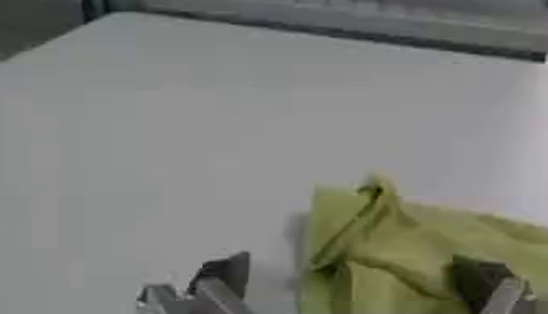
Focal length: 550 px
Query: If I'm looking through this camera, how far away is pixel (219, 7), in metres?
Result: 1.078 m from the camera.
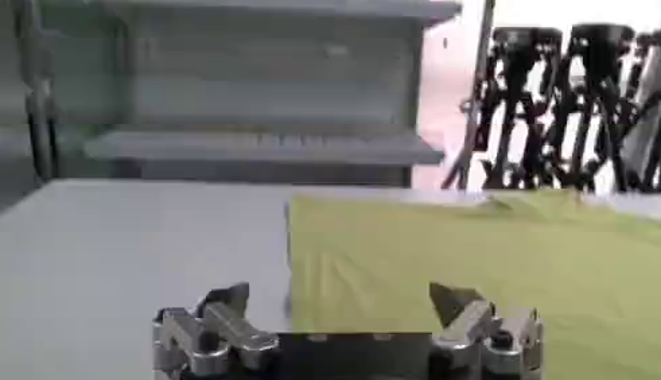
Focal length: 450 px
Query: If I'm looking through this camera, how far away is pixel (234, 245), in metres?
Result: 0.460 m from the camera.
